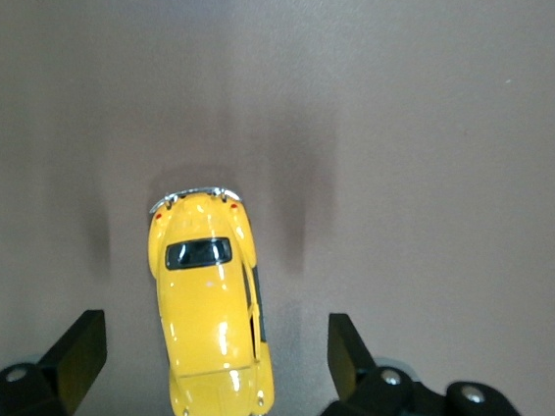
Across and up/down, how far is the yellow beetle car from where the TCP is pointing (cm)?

left 0.7, up 3.5

